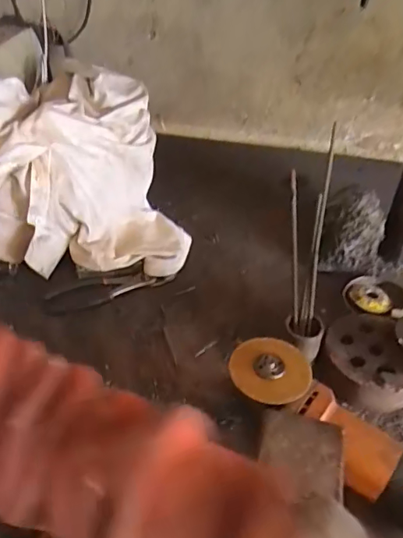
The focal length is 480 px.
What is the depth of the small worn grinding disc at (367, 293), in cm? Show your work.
Edge pixels: (356, 277), (386, 314)
Real size ≈ 6.4 cm
Apparent size = √((386 − 356)² + (314 − 277)²) = 48 px
Depth = focal length × real size / apparent size = 480 × 6.4 / 48 = 64.0 cm
